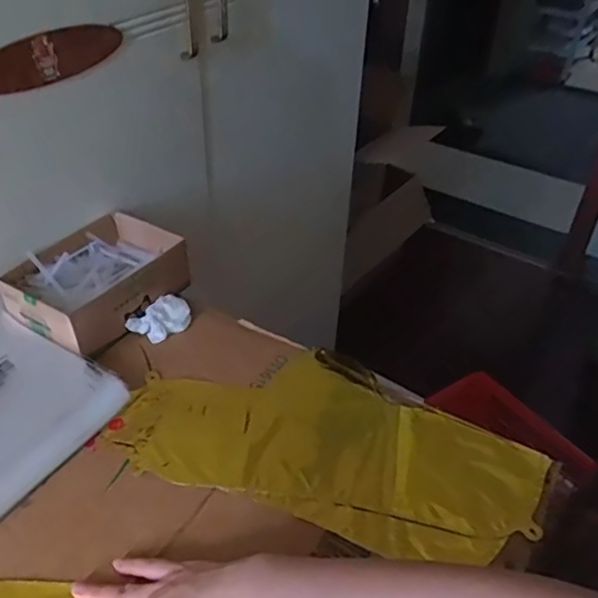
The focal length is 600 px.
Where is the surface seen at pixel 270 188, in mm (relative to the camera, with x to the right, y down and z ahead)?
(-69, -264, 1438)

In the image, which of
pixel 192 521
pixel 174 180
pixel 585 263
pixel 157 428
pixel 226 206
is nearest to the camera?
pixel 192 521

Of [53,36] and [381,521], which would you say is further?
[53,36]

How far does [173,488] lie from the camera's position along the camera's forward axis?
528 mm

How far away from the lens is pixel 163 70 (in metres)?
0.792

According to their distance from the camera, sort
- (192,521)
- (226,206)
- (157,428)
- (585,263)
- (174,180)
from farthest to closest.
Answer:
1. (585,263)
2. (226,206)
3. (174,180)
4. (157,428)
5. (192,521)

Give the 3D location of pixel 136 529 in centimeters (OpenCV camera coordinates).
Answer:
(-13.6, 19.2, 49.5)

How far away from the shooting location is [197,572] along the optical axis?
0.428m

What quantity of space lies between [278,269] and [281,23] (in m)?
0.577

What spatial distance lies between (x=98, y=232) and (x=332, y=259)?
2.648 feet

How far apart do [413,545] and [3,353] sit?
457 mm

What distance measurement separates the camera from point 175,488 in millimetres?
528

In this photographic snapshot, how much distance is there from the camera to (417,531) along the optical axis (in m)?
0.514

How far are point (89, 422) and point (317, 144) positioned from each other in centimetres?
94.1

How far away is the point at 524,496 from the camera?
557mm

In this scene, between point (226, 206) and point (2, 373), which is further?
point (226, 206)

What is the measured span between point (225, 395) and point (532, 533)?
298 mm

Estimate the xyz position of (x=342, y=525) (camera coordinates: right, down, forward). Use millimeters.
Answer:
(36, 192, 513)

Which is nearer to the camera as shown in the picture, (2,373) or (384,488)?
(384,488)

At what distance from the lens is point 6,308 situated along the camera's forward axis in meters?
0.673

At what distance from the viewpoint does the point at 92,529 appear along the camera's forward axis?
1.620 feet

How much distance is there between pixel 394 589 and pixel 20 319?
50.0cm

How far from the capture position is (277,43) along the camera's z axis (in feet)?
4.239
